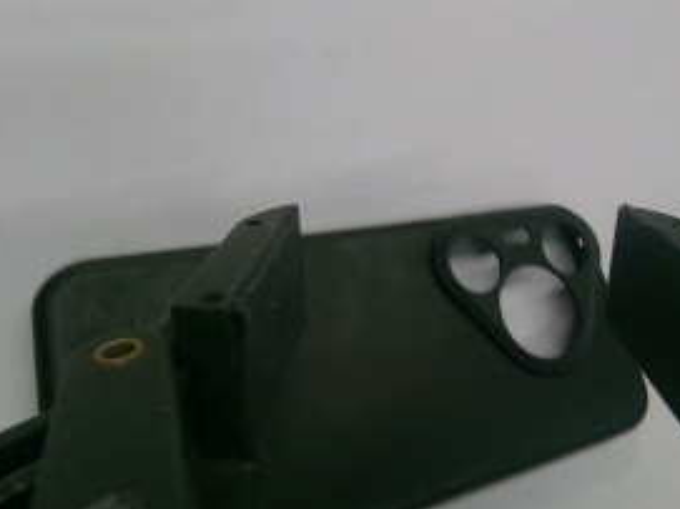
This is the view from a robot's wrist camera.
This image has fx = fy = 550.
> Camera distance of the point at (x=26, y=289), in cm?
14.1 centimeters
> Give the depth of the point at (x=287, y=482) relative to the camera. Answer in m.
0.131 meters
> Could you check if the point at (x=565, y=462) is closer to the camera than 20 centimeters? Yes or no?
yes
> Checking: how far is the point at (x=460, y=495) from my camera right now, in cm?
14.3 centimeters
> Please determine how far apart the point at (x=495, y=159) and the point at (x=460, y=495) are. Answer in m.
0.115 meters
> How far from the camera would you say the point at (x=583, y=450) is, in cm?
16.5 centimeters
